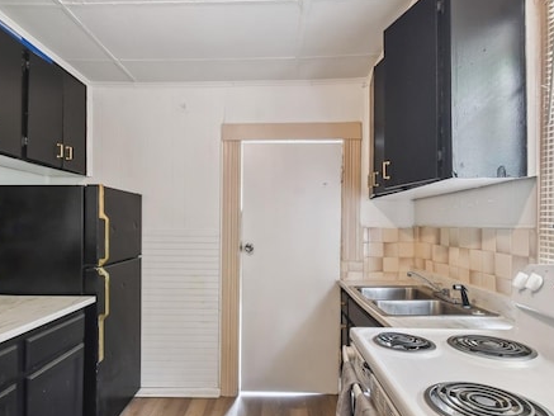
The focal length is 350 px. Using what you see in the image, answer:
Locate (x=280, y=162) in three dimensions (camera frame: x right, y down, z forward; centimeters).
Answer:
(2, -34, 272)

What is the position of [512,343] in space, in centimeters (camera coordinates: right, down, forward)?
(77, 44, 117)

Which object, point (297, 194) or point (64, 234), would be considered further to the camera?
point (297, 194)

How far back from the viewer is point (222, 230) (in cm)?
269

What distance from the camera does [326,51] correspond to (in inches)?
91.2

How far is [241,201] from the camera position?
271 cm

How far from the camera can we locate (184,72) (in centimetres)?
259

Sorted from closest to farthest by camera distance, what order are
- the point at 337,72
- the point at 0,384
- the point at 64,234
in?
the point at 0,384 → the point at 64,234 → the point at 337,72

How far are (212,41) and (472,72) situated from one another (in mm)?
1478

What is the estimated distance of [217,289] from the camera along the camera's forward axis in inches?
105

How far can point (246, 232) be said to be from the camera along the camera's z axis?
2707mm

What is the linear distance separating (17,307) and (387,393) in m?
1.76

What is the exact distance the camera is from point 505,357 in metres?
1.06

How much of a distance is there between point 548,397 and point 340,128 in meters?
2.14

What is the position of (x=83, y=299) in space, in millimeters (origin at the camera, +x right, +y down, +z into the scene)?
(-1067, 505, 1887)

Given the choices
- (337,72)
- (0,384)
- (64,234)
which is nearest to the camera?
(0,384)

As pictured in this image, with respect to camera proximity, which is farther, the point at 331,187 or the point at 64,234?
the point at 331,187

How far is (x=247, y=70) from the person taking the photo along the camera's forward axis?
257 cm

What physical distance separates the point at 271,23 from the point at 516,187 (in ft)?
4.86

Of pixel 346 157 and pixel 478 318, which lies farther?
pixel 346 157

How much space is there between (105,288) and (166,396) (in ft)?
3.68

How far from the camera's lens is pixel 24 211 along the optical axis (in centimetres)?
194

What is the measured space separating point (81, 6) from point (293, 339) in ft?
8.19
